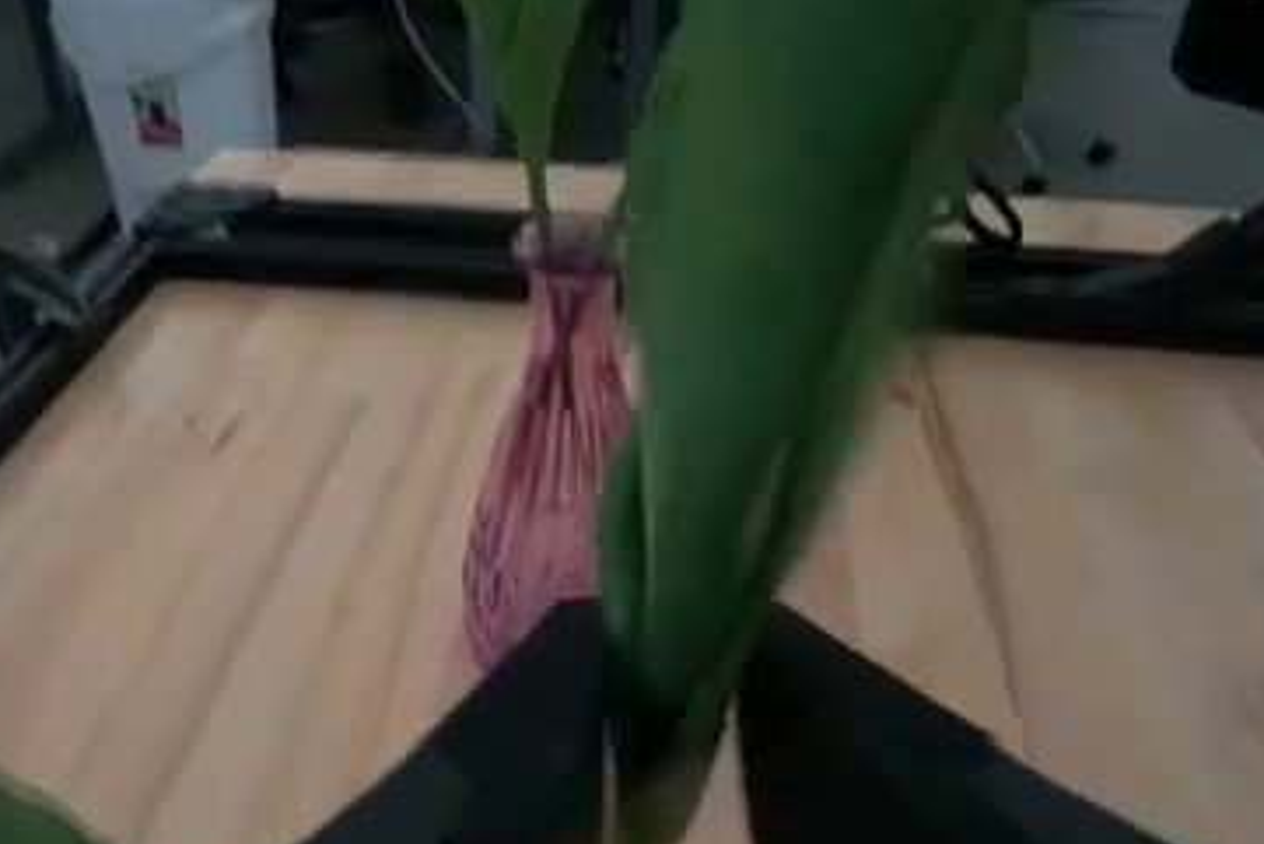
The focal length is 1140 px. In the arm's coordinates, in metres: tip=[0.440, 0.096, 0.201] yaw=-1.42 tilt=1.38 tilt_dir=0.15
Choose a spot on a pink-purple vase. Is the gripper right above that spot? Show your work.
Pink-purple vase: at (530, 544)
Spot straight below the gripper: (686, 659)
Offset right in the image ≈ -0.025 m
Offset up in the image ≈ 0.202 m
Image right, in the arm's axes = (cos(yaw), sin(yaw)) = (cos(-1.42), sin(-1.42)) = (0.150, -0.989)
Image up, in the arm's axes = (-sin(yaw), cos(yaw)) = (0.989, 0.150)
Move = offset right × image right + offset up × image up = -0.025 × (0.150, -0.989) + 0.202 × (0.989, 0.150) = (0.196, 0.055) m
New position = tip + move = (0.440, 0.096) + (0.196, 0.055) = (0.636, 0.151) m
Distance to move = √(0.196² + 0.055²) = 0.204 m
Lined up (within 0.02 m)? 0.204 ≥ 0.02, so no
